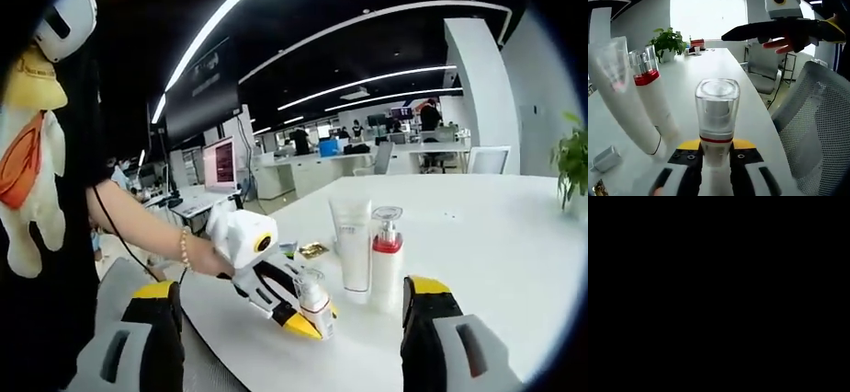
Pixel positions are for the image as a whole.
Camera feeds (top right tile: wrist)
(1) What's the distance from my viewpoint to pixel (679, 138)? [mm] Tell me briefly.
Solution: The distance between the lens and pixel (679, 138) is 176 mm.
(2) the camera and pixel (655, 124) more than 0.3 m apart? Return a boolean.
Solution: False
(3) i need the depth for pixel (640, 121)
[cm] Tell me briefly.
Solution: The estimated depth of pixel (640, 121) from the camera is 10 cm.
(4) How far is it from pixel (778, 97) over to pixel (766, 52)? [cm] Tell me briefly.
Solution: Measured point to point, pixel (778, 97) and pixel (766, 52) are 94 cm apart.
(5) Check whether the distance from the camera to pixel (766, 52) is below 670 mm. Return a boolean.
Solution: False
